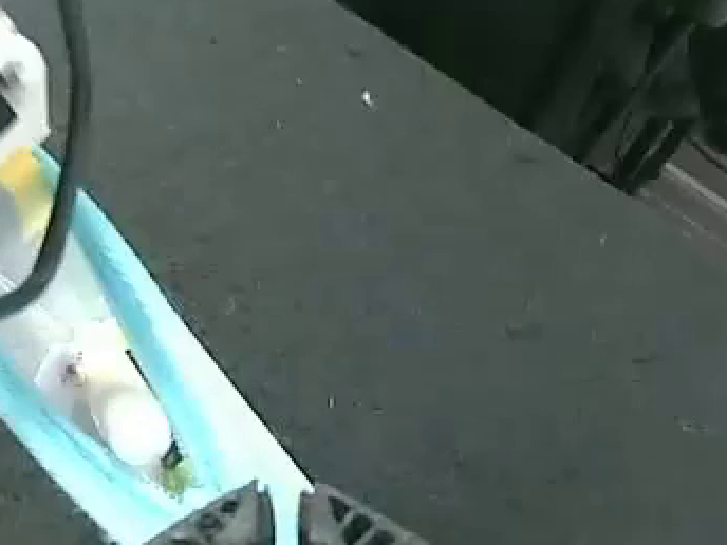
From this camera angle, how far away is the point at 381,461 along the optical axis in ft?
1.220

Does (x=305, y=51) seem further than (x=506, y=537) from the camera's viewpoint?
Yes

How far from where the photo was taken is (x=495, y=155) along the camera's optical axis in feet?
1.598

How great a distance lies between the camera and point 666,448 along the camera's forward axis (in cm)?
40.3

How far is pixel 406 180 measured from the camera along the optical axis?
46.4 centimetres

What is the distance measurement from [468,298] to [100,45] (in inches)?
8.65

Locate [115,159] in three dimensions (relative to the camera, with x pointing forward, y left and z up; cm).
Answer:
(43.9, 11.3, 5.1)

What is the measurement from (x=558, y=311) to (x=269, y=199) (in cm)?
14.2

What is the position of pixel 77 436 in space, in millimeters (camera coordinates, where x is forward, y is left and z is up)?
(205, 62, -35)

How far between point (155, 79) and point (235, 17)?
6.4cm

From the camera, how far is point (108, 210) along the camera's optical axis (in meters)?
0.421

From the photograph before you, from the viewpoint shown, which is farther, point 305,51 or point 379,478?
point 305,51

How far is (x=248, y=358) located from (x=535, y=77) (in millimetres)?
456

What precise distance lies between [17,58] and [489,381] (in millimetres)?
268

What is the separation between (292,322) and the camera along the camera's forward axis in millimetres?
403

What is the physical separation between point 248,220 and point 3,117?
252 millimetres

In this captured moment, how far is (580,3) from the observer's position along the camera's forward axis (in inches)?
27.59

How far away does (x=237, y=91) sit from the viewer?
47.9 centimetres

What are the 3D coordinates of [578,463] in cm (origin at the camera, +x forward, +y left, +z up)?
(39.0, -8.9, -7.9)

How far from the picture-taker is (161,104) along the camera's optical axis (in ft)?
1.524
